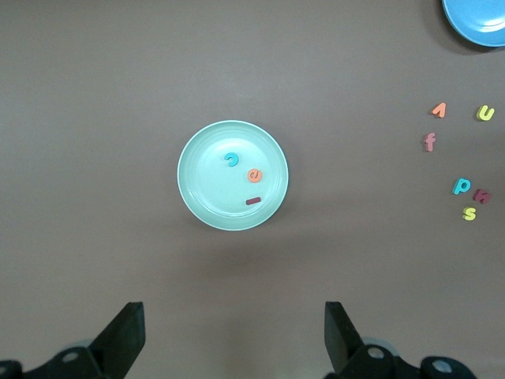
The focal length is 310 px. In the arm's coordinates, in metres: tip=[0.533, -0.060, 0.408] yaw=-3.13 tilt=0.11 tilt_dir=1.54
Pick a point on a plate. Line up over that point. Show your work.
Plate: at (232, 169)
Where the gripper would land: (250, 183)
Gap right in the image ≈ -0.033 m
Gap up in the image ≈ 0.026 m
Image right, in the arm's axes = (cos(yaw), sin(yaw)) = (cos(-3.13), sin(-3.13)) = (-1.000, -0.012)
Image up, in the arm's axes = (-sin(yaw), cos(yaw)) = (0.012, -1.000)
Move = gap right × image right + gap up × image up = -0.033 × (-1.000, -0.012) + 0.026 × (0.012, -1.000) = (0.033, -0.026) m
New position = tip + move = (0.533, -0.060) + (0.033, -0.026) = (0.566, -0.086) m
Distance to move = √(0.033² + (-0.026)²) = 0.042 m
Lined up before the move (within 0.02 m)? 0.042 ≥ 0.02, so no
